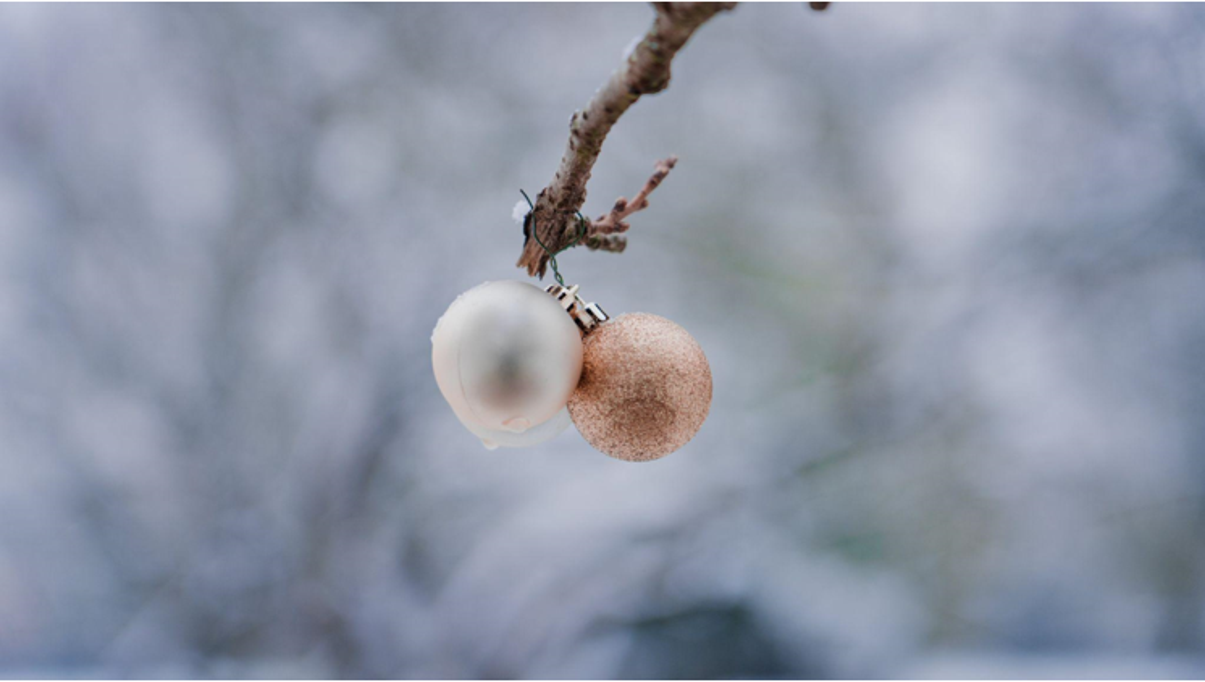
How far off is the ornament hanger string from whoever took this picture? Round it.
Depth: 18 cm.
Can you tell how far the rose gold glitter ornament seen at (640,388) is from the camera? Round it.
The rose gold glitter ornament seen at (640,388) sits about 17 cm away.
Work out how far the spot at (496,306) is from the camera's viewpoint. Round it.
It's roughly 16 cm from the lens.
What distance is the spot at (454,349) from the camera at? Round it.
16 cm from the camera.
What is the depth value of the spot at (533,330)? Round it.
Its depth is about 16 cm.
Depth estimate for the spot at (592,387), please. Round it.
17 cm or so.
